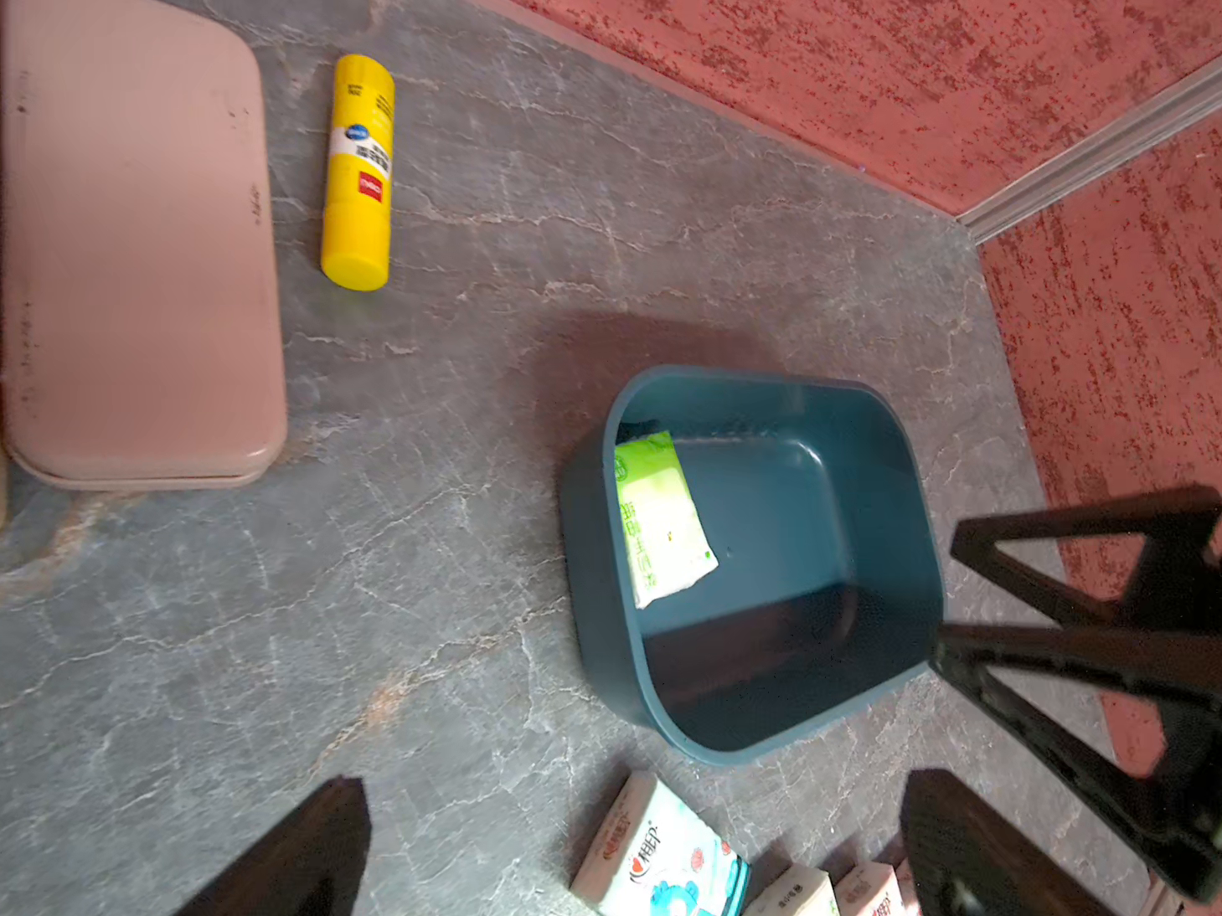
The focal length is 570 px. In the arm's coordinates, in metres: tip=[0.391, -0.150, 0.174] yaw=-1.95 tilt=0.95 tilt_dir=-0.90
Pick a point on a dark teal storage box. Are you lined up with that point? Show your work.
Dark teal storage box: at (802, 630)
Going straight down, the gripper lands at: (399, 733)
Error right in the image ~ 0.241 m
Error up in the image ~ 0.047 m
Image right, in the arm's axes = (cos(yaw), sin(yaw)) = (cos(-1.95), sin(-1.95)) = (-0.370, -0.929)
Image up, in the arm's axes = (-sin(yaw), cos(yaw)) = (0.929, -0.370)
Move = error right * image right + error up * image up = 0.241 * (-0.370, -0.929) + 0.047 * (0.929, -0.370) = (-0.046, -0.241) m
Target = tip + move = (0.391, -0.150) + (-0.046, -0.241) = (0.345, -0.391) m
Length of the move = sqrt((-0.046)**2 + (-0.241)**2) = 0.245 m
Lined up (within 0.02 m)? 0.245 >= 0.02, so no
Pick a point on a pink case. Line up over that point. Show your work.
Pink case: at (143, 375)
Going straight down, the gripper lands at: (399, 733)
Error right in the image ~ -0.096 m
Error up in the image ~ 0.104 m
Image right, in the arm's axes = (cos(yaw), sin(yaw)) = (cos(-1.95), sin(-1.95)) = (-0.370, -0.929)
Image up, in the arm's axes = (-sin(yaw), cos(yaw)) = (0.929, -0.370)
Move = error right * image right + error up * image up = -0.096 * (-0.370, -0.929) + 0.104 * (0.929, -0.370) = (0.132, 0.051) m
Target = tip + move = (0.391, -0.150) + (0.132, 0.051) = (0.523, -0.099) m
Length of the move = sqrt(0.132**2 + 0.051**2) = 0.142 m
Lined up before the move (within 0.02 m)? 0.142 >= 0.02, so no
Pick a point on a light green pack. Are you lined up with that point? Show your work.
Light green pack: at (668, 550)
Going straight down, the gripper lands at: (399, 733)
Error right in the image ~ 0.108 m
Error up in the image ~ 0.075 m
Image right, in the arm's axes = (cos(yaw), sin(yaw)) = (cos(-1.95), sin(-1.95)) = (-0.370, -0.929)
Image up, in the arm's axes = (-sin(yaw), cos(yaw)) = (0.929, -0.370)
Move = error right * image right + error up * image up = 0.108 * (-0.370, -0.929) + 0.075 * (0.929, -0.370) = (0.030, -0.128) m
Target = tip + move = (0.391, -0.150) + (0.030, -0.128) = (0.421, -0.278) m
Length of the move = sqrt(0.030**2 + (-0.128)**2) = 0.131 m
Lined up (within 0.02 m)? 0.131 >= 0.02, so no
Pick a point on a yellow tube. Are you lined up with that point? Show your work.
Yellow tube: at (355, 243)
Going straight down, the gripper lands at: (399, 733)
Error right in the image ~ -0.046 m
Error up in the image ~ 0.177 m
Image right, in the arm's axes = (cos(yaw), sin(yaw)) = (cos(-1.95), sin(-1.95)) = (-0.370, -0.929)
Image up, in the arm's axes = (-sin(yaw), cos(yaw)) = (0.929, -0.370)
Move = error right * image right + error up * image up = -0.046 * (-0.370, -0.929) + 0.177 * (0.929, -0.370) = (0.181, -0.023) m
Target = tip + move = (0.391, -0.150) + (0.181, -0.023) = (0.572, -0.173) m
Length of the move = sqrt(0.181**2 + (-0.023)**2) = 0.182 m
Lined up (within 0.02 m)? 0.182 >= 0.02, so no
